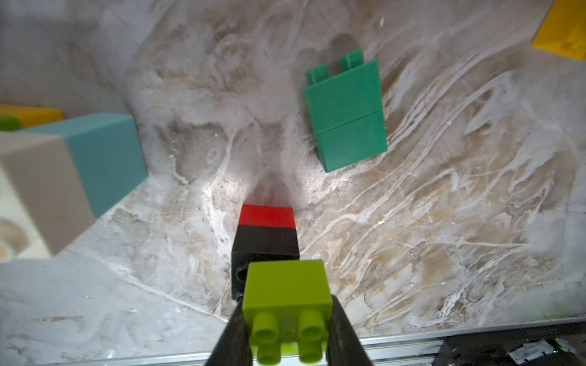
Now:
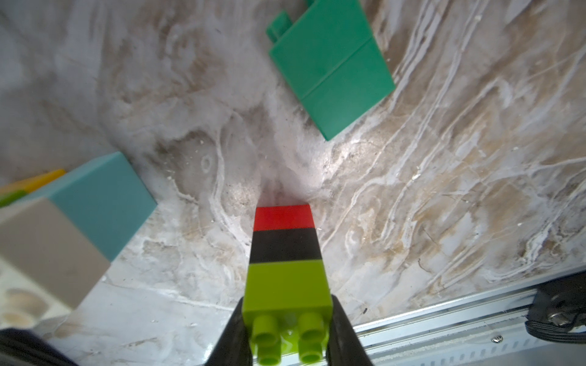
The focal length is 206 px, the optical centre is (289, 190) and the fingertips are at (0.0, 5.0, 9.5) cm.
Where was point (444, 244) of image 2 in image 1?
[387, 285]
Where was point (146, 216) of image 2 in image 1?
[136, 185]
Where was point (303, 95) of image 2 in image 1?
[319, 131]
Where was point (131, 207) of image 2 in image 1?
[127, 173]
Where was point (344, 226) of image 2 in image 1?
[314, 247]
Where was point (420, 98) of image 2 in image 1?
[399, 163]
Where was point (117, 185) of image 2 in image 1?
[122, 146]
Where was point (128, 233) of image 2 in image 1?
[118, 197]
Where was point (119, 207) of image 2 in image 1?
[118, 168]
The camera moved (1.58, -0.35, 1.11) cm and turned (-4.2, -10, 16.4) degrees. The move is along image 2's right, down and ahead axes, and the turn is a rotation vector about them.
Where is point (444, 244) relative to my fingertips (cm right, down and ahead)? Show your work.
Match in image 1: (387, 285)
Lens distortion: small, but non-square pixels can throw off triangulation
Depth ≈ 14.2 cm
Right of the camera ≈ 10.7 cm
Down from the camera ≈ 3.5 cm
From the fingertips = (right, down, depth) − fingertips = (10.7, 3.5, 14.2) − (0.0, 5.0, 9.5) = (10.7, -1.5, 4.7) cm
If I closed now, would that point be between the fingertips? no
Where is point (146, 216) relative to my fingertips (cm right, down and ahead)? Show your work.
Match in image 1: (136, 185)
Lens distortion: small
With the camera's turn undone = (136, 185) rotated by (4.2, 10, -16.4) degrees = (188, 205)
Disparity in x = 188 − 146 = 42 px
Pixels from centre = 188 − 289 = -101 px
Depth = (focal length × move right − pixels from centre × move ahead) / disparity = (206 × 1.58 − (-101) × 1.11) / 42 = (325.48 − (-112.11)) / 42 = 437.59 / 42 = 10.4 cm
Right of the camera = (x − centre x) × depth / focal length = (146 − 289) × 10.4 / 206 = -7.2 cm
Down from the camera = (y − centre y) × depth / focal length = (216 − 190) × 10.4 / 206 = 1.3 cm
From the fingertips = (right, down, depth) − fingertips = (-7.2, 1.3, 10.4) − (0.0, 5.0, 9.5) = (-7.2, -3.7, 0.9) cm
If I closed now, would that point be between the fingertips? no
